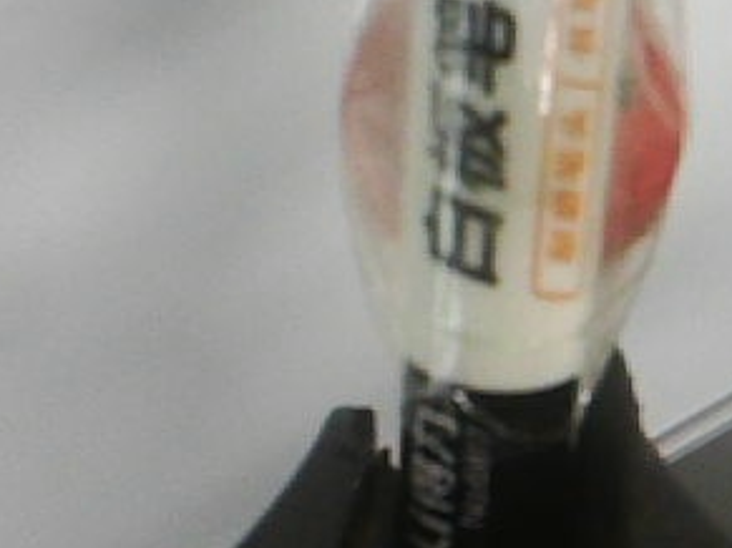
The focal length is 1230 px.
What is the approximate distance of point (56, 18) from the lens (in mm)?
199

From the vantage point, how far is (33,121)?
21.3 cm

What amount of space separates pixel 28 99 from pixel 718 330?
196mm

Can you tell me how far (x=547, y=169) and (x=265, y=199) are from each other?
15.5 centimetres

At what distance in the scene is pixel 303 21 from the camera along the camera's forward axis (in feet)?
0.700

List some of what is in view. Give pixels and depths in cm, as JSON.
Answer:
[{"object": "marker", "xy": [506, 245], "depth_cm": 9.5}]

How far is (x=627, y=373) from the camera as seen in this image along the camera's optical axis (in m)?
0.116

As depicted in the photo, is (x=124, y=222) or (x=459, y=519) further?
(x=124, y=222)

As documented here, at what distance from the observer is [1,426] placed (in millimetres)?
272

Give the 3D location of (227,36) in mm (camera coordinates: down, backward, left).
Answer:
(-40, -211, 23)

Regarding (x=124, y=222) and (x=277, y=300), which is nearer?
(x=124, y=222)

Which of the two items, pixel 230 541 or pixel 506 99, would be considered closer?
pixel 506 99

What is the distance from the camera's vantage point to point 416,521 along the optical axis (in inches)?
4.20

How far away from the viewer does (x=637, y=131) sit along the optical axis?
0.097 m

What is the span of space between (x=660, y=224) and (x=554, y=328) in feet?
0.609

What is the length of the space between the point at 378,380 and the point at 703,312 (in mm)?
89

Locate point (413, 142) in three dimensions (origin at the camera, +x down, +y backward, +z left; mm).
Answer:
(-10, -96, -4)

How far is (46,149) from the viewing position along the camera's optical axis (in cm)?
21.8
